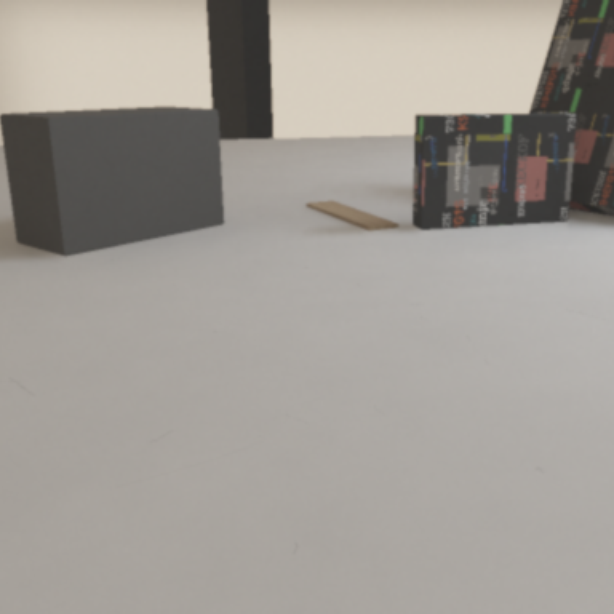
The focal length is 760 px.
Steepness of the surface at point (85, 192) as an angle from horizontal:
90 deg
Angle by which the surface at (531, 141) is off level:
90 deg
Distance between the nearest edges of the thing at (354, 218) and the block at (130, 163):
8.8 cm
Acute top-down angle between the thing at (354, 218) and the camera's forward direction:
24 deg
